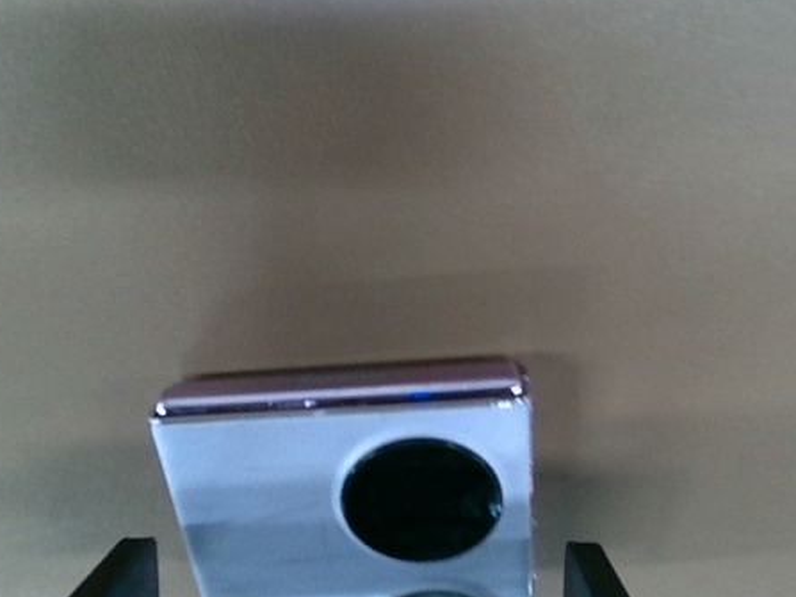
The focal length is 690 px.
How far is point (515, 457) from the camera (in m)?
0.13
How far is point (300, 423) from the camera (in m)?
0.13
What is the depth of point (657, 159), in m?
0.12
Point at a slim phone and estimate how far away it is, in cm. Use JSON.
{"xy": [351, 501], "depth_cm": 13.5}
